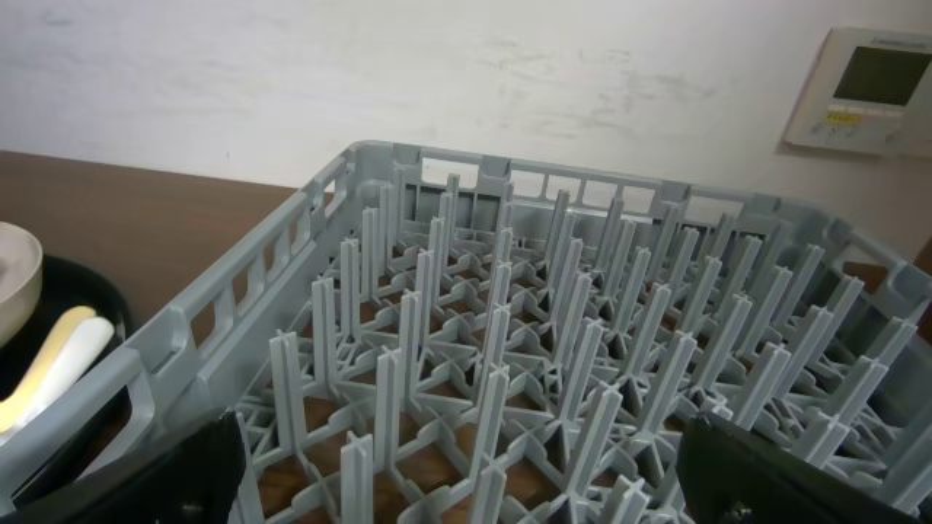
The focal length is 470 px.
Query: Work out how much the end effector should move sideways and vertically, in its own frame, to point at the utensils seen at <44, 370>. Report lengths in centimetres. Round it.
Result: 27 cm to the left, 12 cm down
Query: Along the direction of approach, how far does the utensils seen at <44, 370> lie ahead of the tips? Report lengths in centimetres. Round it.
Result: 17 cm
